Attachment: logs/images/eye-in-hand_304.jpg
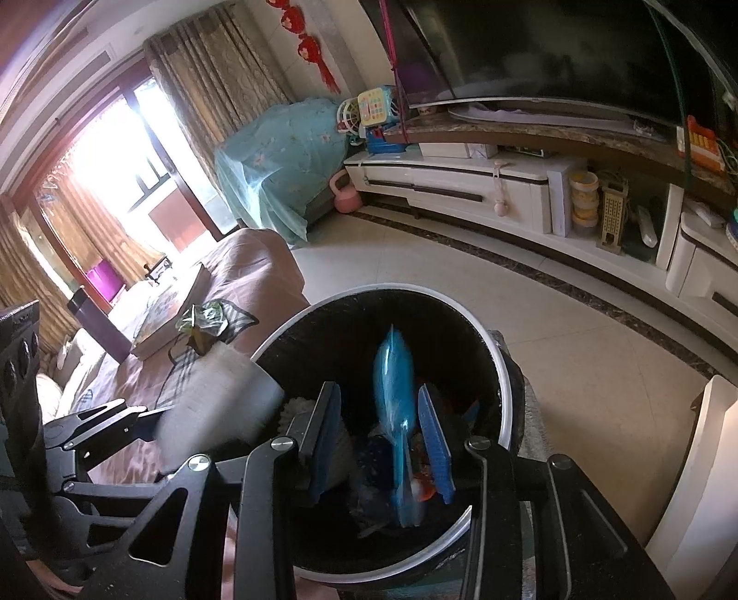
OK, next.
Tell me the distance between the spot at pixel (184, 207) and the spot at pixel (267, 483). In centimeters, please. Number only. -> 400.3
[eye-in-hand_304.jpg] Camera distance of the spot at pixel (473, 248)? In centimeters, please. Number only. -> 101.9
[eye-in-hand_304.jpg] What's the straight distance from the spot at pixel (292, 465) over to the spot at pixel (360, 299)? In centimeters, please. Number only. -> 16.4
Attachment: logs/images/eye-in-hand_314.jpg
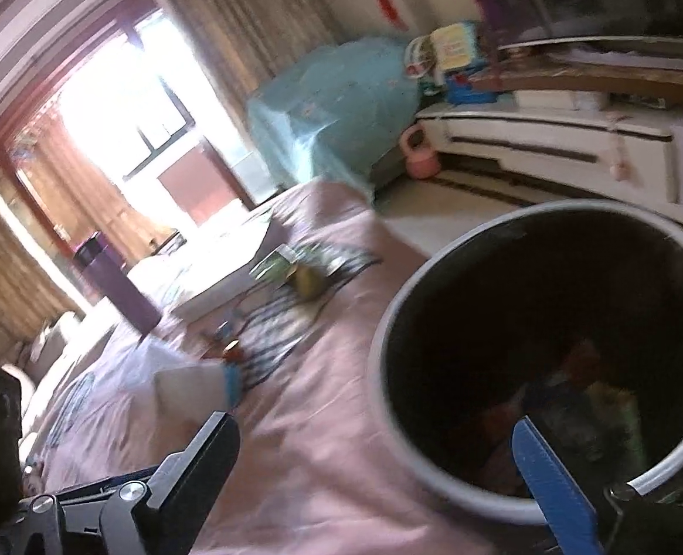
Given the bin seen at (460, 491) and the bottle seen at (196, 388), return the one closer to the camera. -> bin
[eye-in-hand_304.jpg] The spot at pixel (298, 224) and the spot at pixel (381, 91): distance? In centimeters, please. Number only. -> 84.6
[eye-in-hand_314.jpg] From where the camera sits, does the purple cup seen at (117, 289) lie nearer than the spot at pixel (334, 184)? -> Yes
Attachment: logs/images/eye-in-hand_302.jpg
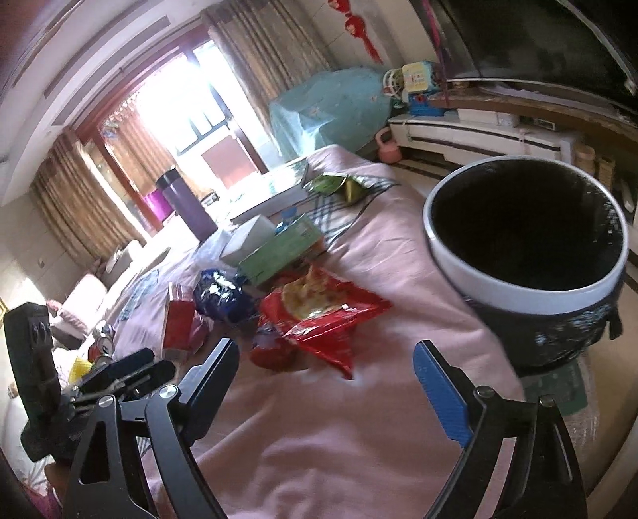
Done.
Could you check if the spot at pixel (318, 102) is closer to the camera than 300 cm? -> Yes
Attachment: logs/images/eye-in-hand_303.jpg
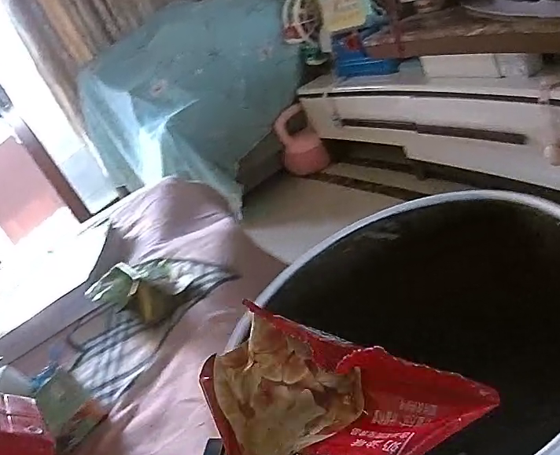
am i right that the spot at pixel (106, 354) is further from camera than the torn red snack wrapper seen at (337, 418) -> Yes
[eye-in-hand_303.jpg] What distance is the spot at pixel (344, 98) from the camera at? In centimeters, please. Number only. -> 150.0
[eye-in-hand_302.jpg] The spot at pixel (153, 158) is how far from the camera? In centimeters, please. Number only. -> 280.8
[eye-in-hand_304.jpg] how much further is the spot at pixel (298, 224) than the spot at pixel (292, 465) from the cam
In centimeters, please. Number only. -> 141.6
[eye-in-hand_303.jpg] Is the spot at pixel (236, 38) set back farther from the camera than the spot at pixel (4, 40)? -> No
